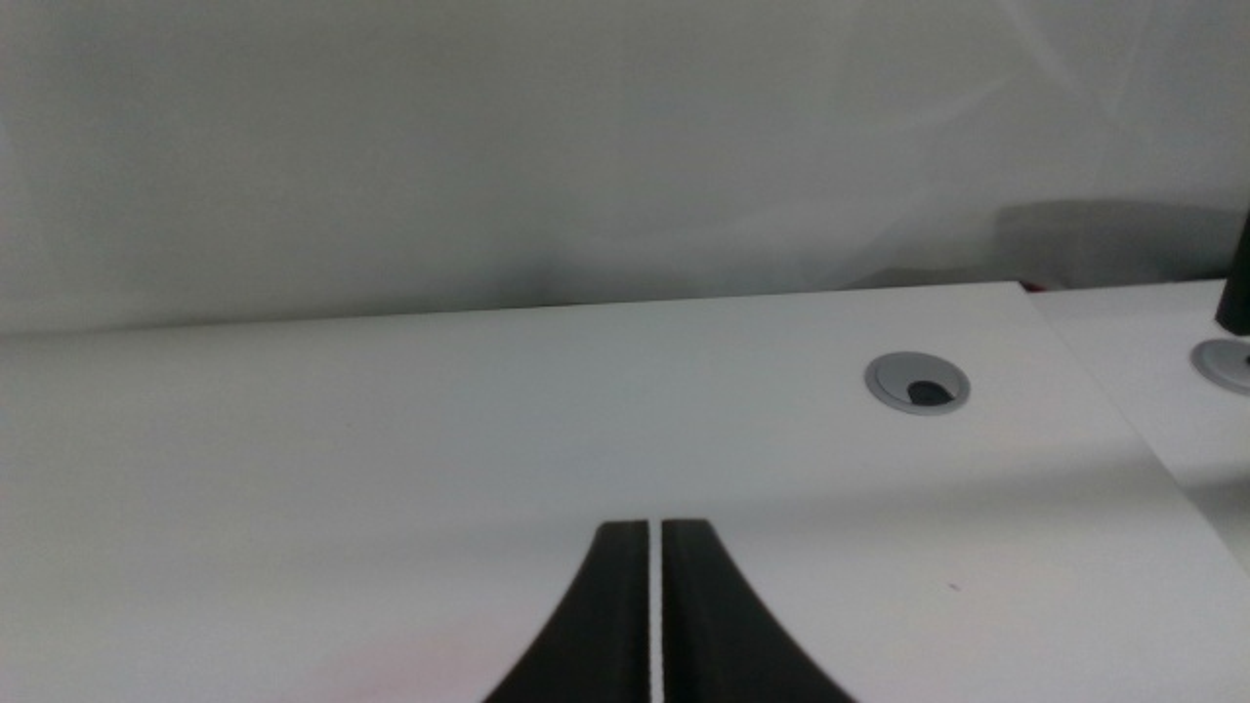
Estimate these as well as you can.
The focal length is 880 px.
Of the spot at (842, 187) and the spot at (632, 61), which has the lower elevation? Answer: It's the spot at (842, 187).
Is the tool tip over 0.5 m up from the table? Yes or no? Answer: No
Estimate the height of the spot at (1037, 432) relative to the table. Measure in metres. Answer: Its height is 0.000 m.
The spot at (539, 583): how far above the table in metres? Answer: Its height is 0.000 m.
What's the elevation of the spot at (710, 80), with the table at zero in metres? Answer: Its height is 0.137 m.
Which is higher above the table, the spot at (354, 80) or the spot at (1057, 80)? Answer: It's the spot at (354, 80).
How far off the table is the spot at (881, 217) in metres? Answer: Its height is 0.032 m.
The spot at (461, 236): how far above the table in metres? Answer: Its height is 0.047 m.
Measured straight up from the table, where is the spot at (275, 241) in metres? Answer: Its height is 0.056 m.
